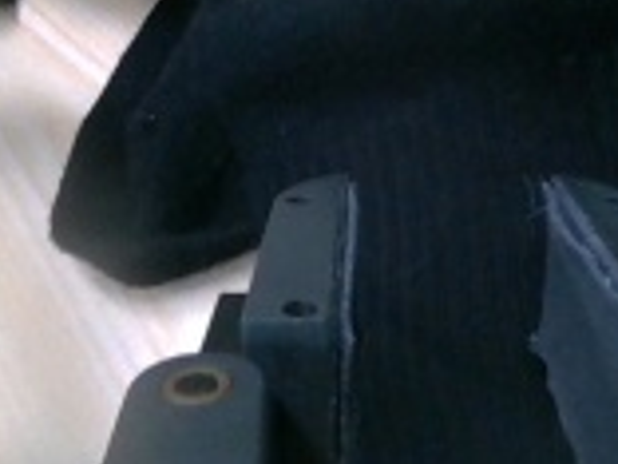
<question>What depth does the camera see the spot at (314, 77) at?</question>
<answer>5.6 in</answer>
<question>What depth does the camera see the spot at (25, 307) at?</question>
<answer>7.0 in</answer>
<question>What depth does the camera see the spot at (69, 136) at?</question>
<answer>7.6 in</answer>
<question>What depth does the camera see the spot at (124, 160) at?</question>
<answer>6.7 in</answer>
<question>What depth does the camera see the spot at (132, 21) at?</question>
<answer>7.7 in</answer>
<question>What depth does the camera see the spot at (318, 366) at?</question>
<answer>2.8 in</answer>
